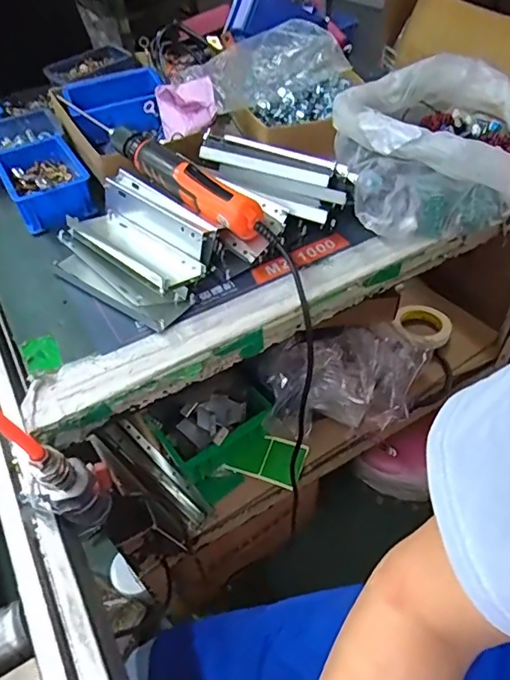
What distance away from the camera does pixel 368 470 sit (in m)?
1.076

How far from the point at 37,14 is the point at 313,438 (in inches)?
44.29

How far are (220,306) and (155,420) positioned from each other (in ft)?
1.128

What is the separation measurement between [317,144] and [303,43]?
7.70 inches

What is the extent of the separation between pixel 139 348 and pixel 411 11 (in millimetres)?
1062

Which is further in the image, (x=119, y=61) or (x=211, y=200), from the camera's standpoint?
(x=119, y=61)

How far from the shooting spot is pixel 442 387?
0.943 metres

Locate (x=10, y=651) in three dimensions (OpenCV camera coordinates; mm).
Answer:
(-182, 231, 379)

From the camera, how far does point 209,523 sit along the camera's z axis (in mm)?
797

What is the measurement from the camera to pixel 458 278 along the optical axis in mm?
1178

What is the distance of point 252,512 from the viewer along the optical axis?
82.3cm

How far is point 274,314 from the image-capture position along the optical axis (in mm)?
544

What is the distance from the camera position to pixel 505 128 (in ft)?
2.318

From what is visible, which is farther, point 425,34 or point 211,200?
point 425,34

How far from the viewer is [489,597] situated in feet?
0.740

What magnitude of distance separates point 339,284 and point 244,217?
129 millimetres

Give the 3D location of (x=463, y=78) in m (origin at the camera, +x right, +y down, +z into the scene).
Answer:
(0.297, -0.374, 0.730)

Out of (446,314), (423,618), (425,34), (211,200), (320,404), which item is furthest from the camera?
(425,34)

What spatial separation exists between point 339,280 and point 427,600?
1.187 ft

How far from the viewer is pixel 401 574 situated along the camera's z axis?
11.56 inches

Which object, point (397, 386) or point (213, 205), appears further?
point (397, 386)

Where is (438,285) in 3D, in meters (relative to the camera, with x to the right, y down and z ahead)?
(0.436, -0.129, 1.213)

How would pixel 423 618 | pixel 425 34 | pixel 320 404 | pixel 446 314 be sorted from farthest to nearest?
pixel 425 34 > pixel 446 314 > pixel 320 404 > pixel 423 618
